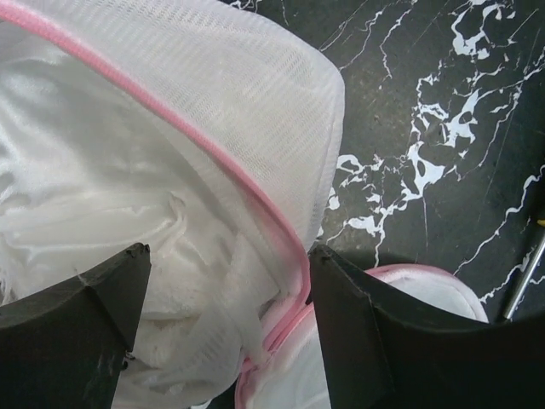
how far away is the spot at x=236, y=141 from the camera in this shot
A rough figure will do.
0.14 m
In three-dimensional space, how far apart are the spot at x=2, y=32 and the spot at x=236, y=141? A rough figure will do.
0.09 m
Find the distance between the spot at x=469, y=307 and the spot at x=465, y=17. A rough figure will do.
0.18 m
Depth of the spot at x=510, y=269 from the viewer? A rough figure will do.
0.25 m
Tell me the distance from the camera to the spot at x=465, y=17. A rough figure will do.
0.24 m
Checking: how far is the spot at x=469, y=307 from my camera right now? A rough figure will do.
0.22 m
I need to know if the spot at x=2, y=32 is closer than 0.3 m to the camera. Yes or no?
Yes
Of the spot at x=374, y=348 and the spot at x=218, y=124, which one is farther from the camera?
The spot at x=218, y=124
